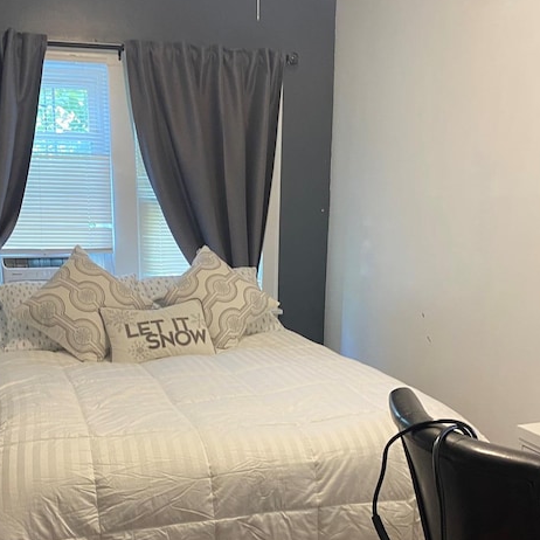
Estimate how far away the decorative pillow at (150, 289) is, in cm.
356.2
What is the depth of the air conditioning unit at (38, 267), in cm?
381.1
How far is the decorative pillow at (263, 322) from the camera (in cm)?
354.1
